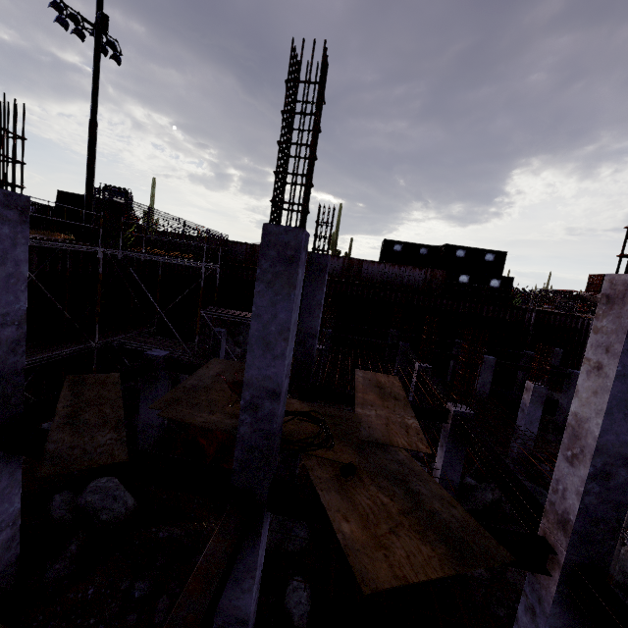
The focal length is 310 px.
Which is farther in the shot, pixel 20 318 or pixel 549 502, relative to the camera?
pixel 20 318

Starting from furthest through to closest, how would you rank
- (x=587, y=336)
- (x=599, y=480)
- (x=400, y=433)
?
(x=587, y=336)
(x=400, y=433)
(x=599, y=480)

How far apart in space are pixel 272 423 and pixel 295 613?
563cm

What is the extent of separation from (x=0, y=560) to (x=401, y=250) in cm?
3514

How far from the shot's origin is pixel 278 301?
4.58 meters

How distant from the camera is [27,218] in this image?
554 cm

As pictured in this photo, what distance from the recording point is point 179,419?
6.67 metres

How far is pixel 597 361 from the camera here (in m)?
4.49

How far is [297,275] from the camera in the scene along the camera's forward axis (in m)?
4.51

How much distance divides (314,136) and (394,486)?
5898 millimetres

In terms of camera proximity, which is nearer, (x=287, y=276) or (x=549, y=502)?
(x=287, y=276)

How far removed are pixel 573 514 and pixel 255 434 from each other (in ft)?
15.5

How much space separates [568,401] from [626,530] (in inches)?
580

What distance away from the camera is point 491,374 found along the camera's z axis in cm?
1886

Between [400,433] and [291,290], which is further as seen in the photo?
[400,433]

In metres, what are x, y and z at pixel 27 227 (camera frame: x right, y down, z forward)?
(-5.06, -1.54, 5.56)

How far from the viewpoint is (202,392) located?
8.20 metres

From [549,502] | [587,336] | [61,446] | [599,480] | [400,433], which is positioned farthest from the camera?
[587,336]

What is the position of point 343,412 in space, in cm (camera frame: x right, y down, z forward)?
(78, 258, 822)

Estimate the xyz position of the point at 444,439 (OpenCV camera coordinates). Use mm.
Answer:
(4066, 3913, 9820)

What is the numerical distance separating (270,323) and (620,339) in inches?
187

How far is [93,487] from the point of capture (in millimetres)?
8594

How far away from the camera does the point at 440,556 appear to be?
4.25m
